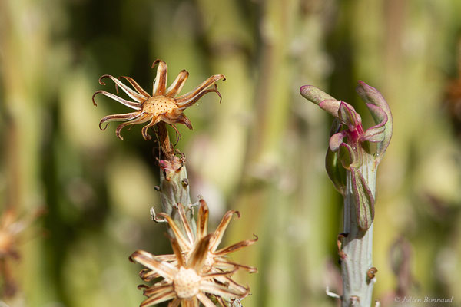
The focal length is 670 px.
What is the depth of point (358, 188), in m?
0.091
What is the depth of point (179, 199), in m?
0.098
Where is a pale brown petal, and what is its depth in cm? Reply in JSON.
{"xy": [221, 290], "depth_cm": 8.7}
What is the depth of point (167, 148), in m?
0.099
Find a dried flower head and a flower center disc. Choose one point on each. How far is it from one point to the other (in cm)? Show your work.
Dried flower head: at (155, 101), depth ≈ 9.6 cm
Flower center disc: at (159, 105), depth ≈ 9.6 cm
Difference across the image ≈ 0.1 cm
Depth difference = 9.6 - 9.6 = 0.0 cm
Total distance = √(difference across the image² + depth difference²) = √(0.1² + 0.0²) = 0.1 cm
